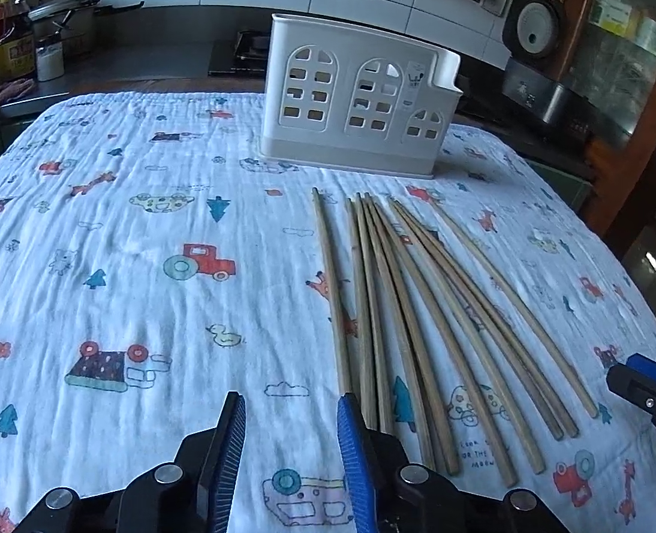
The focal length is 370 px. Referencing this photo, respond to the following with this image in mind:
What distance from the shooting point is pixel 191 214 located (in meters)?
0.26

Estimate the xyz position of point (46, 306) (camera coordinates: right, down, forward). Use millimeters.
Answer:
(-167, 19, 173)

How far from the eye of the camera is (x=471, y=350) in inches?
8.69

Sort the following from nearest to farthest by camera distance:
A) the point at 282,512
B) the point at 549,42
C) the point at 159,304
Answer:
the point at 282,512 < the point at 159,304 < the point at 549,42

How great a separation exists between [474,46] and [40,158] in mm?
1365

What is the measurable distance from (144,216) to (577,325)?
0.37 meters

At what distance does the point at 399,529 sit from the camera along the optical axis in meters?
0.06

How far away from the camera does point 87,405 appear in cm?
14.0

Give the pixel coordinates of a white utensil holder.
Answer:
(357,101)

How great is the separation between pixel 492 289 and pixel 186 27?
1088mm

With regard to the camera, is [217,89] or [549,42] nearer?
[217,89]

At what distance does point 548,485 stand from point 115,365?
9.82 inches

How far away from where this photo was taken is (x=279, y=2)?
91.4cm

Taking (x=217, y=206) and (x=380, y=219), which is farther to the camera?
(x=380, y=219)

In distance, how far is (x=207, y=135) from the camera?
0.37 metres

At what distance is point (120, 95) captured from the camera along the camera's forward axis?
0.45 m

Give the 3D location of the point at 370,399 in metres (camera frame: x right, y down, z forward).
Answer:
(0.022, 0.065, 0.175)

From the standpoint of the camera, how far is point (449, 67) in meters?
0.35
